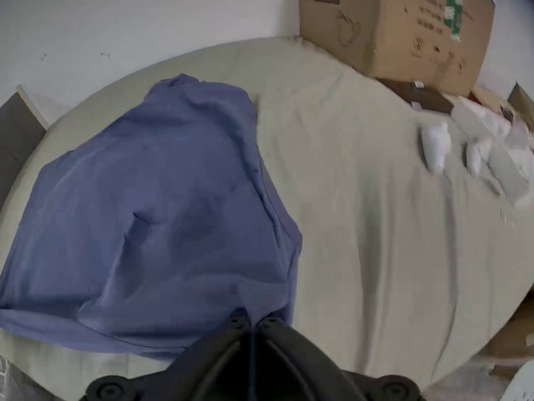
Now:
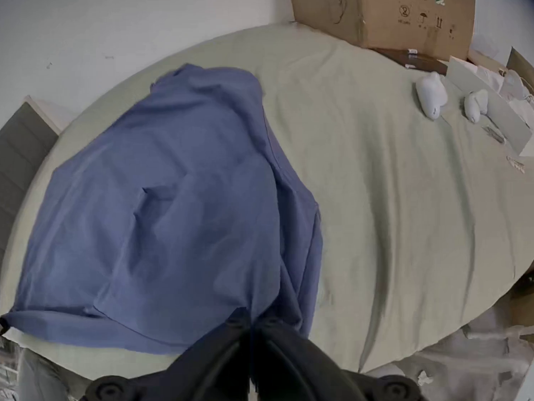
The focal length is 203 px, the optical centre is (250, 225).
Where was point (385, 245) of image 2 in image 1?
[369, 318]
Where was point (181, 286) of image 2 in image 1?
[169, 343]
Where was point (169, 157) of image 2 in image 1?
[157, 195]
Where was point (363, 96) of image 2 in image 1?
[366, 141]
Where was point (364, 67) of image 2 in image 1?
[369, 103]
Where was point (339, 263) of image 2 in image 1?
[323, 335]
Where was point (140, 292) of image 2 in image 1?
[127, 342]
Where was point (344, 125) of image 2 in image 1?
[344, 178]
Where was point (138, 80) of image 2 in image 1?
[133, 84]
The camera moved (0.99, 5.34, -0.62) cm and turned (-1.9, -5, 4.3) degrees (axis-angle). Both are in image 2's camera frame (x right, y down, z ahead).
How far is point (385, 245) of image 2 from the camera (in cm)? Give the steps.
Match in image 1: (369, 318)
Lens distortion: too large to triangulate
Depth by eye ≈ 15.0 cm
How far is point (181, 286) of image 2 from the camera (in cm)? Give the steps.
Match in image 1: (169, 343)
Lens distortion: too large to triangulate
Depth by eye ≈ 17.4 cm
